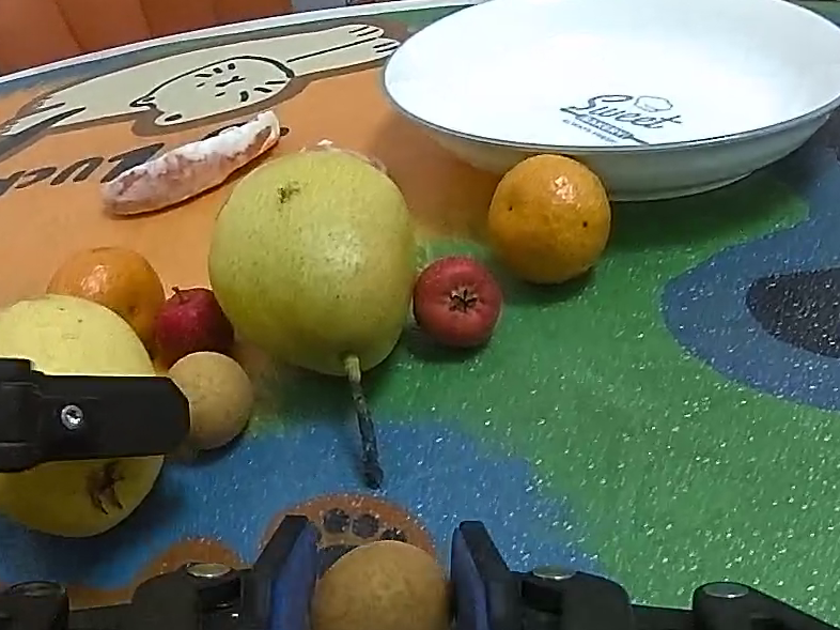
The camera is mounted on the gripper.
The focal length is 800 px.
Operator: Do you know how wide the orange @ (550, 219) is?
(A) 3.8 centimetres (B) 1.8 centimetres
Robot: (A)
Operator: I'd like to know which is nearer the camera: the small red fruit @ (455, 297) or the small tan round fruit @ (385, 601).
(A) the small red fruit (B) the small tan round fruit
Robot: (B)
Operator: Which of the white bowl @ (675, 90) or the orange @ (550, 219) is the shorter distance from the camera?
(A) the white bowl (B) the orange
Robot: (B)
